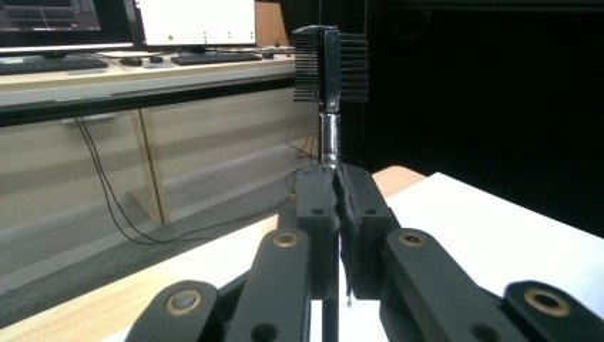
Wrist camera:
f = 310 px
1. is the comb-brush at pixel (329, 64) closer than 0.2 metres to the camera
(Y/N)
Y
2. Distance, the comb-brush at pixel (329, 64) to the surface at (121, 277)? Tell me briefly.
Estimated: 1.44 metres.
3. How far is the surface at (460, 26) from me, looking through this camera? Answer in a sentence.
It's roughly 1.12 metres from the lens.
4. Of the surface at (419, 109) and the surface at (509, 86), which is a longer way from the camera? Answer in a sentence.
The surface at (419, 109) is farther.
5. Report the depth value at the surface at (63, 254). Answer in a sentence.
The depth is 1.31 metres.
